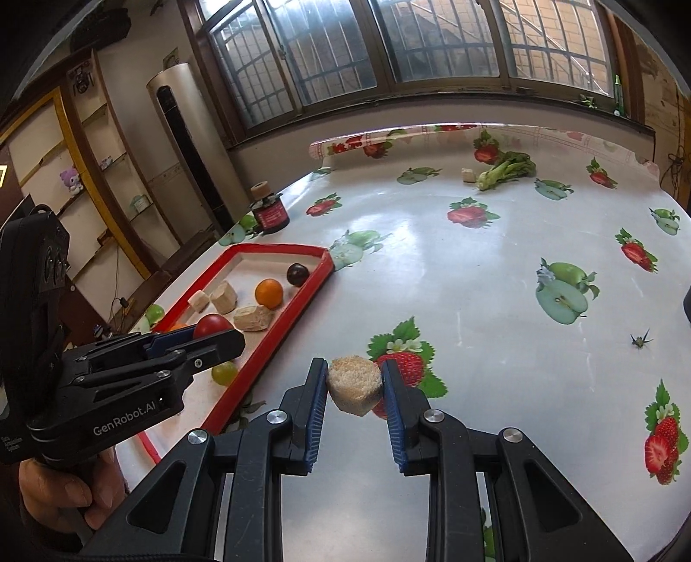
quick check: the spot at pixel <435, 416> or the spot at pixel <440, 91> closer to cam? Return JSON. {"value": "spot at pixel <435, 416>"}
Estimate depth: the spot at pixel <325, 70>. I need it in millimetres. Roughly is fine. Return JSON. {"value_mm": 1231}
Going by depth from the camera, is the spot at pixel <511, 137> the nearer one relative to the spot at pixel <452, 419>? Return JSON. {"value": false}
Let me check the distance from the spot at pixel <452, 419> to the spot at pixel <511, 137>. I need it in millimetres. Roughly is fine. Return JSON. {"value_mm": 590}
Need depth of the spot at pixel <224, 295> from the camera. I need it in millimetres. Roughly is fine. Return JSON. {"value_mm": 309}
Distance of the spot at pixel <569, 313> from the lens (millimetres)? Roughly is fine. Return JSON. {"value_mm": 187}
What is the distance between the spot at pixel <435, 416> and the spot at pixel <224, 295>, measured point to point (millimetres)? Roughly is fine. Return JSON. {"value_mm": 301}
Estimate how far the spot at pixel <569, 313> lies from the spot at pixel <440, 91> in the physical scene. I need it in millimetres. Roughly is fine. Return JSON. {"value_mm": 1259}
